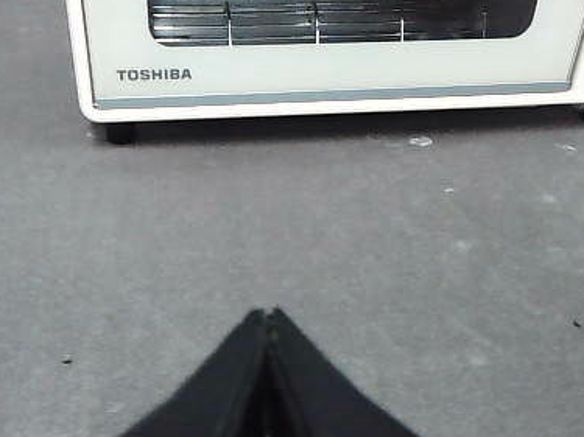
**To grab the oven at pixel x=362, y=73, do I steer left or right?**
Right.

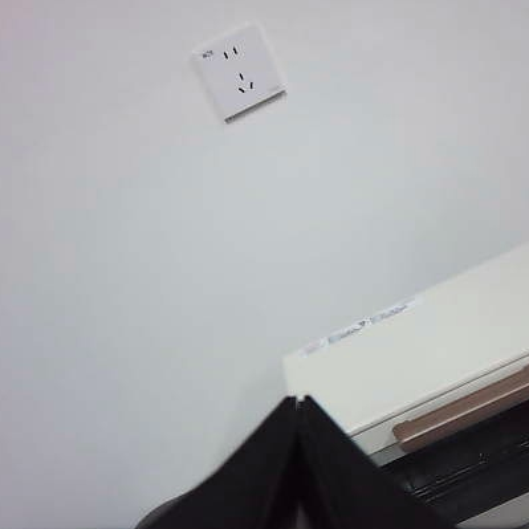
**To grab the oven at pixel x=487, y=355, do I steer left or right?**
Right.

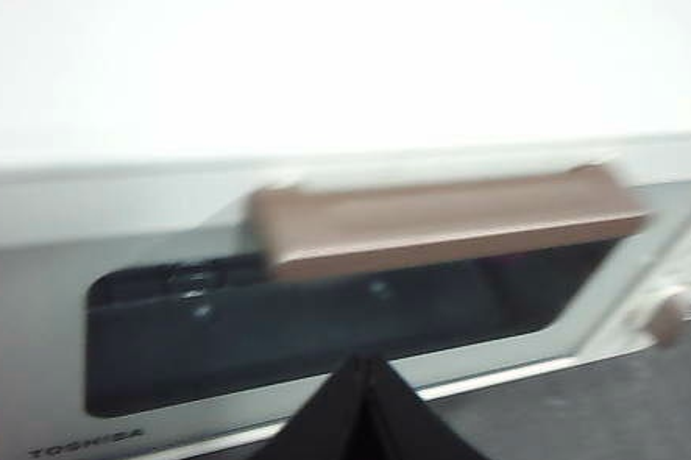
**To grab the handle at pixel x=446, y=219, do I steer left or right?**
Right.

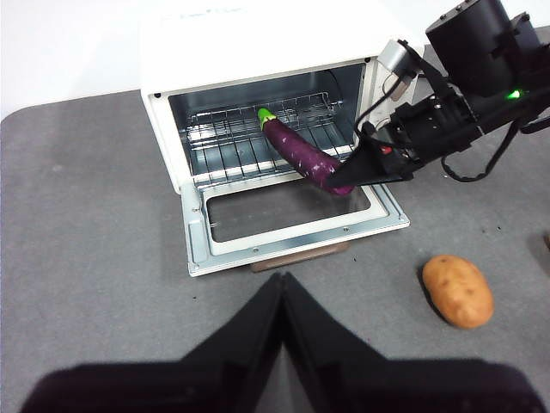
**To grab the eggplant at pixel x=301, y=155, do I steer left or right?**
Right.

